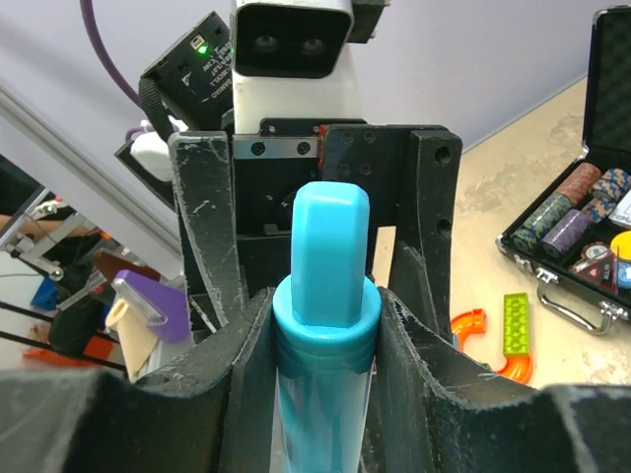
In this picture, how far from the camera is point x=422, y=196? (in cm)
19 cm.
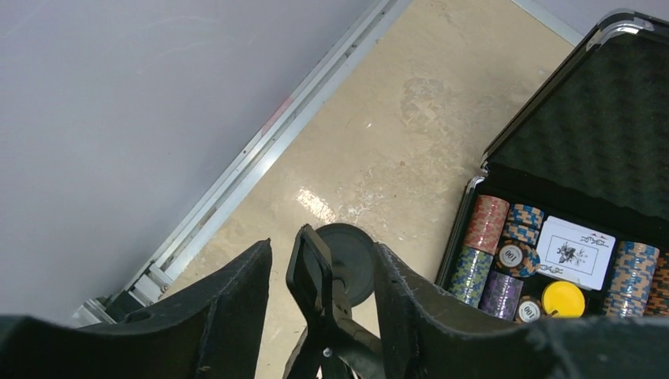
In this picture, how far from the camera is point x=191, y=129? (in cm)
36 cm.
